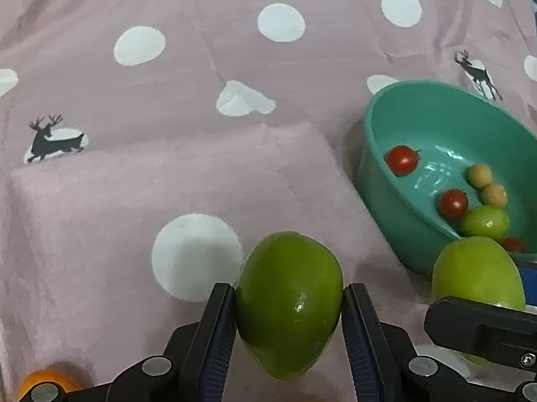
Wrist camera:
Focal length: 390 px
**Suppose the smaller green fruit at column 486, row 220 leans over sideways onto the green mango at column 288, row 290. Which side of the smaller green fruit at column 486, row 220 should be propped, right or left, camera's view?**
Left

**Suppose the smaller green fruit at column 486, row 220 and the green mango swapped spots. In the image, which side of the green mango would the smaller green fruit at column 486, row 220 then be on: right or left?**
Left

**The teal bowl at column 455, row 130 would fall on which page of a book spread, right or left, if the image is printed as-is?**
Right

